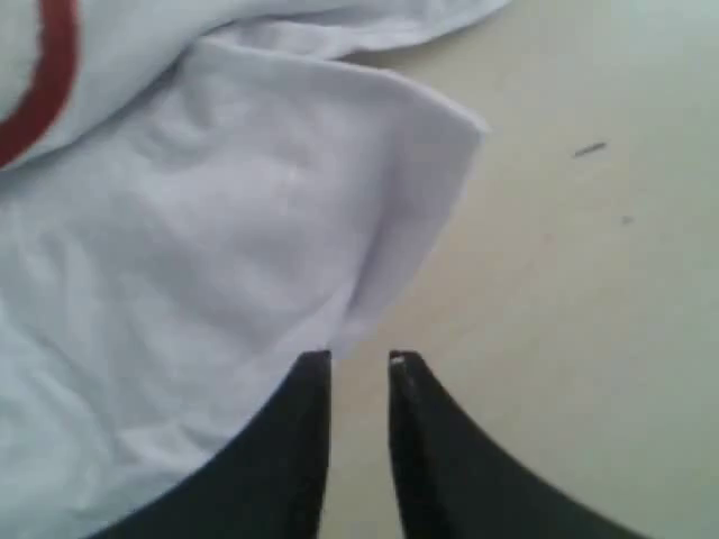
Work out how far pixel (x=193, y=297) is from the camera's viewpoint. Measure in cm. Approximately 19.5 cm.
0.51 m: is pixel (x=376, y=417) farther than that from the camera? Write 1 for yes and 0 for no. 0
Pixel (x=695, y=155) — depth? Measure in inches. Approximately 8.5 in.
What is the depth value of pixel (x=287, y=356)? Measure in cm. Approximately 19.9 cm.
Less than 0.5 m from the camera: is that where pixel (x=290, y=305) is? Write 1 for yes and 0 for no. 1
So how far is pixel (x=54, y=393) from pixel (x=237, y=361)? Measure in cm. Approximately 6.1 cm.
